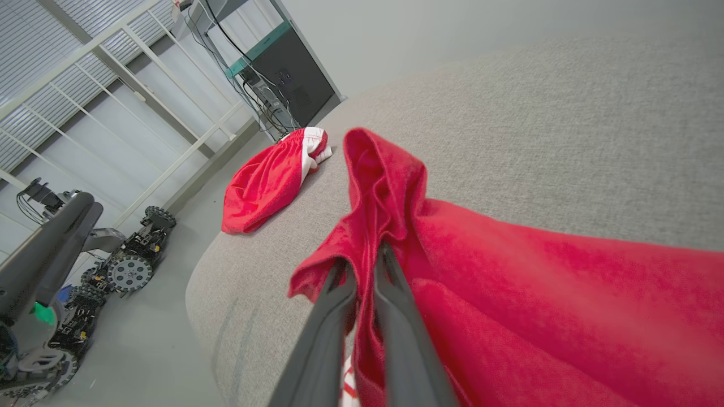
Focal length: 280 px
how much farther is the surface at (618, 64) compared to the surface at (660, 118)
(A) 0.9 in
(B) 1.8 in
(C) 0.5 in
B
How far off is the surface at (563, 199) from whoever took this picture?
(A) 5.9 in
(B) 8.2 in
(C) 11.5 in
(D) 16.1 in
A
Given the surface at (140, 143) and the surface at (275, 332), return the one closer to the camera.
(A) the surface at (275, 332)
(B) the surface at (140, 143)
A
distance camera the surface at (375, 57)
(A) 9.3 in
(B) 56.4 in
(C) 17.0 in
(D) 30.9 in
D
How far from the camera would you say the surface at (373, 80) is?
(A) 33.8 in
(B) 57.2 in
A
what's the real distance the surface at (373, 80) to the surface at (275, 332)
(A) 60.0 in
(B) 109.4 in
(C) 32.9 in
C
